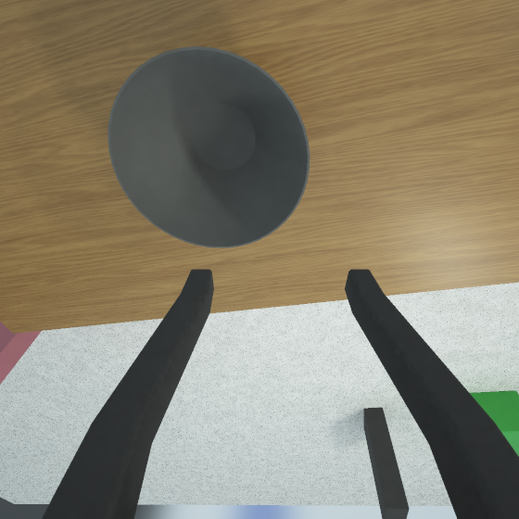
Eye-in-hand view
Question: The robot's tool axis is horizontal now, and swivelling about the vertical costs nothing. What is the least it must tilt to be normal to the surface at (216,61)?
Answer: 26°.

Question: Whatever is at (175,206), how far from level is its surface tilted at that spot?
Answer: 61°.

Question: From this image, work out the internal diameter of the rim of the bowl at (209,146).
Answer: 6.9 inches.

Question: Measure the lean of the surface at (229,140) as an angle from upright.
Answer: 90°.

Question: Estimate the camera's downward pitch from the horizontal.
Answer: 52°.

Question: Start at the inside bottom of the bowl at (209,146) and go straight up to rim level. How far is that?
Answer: 3.4 inches.

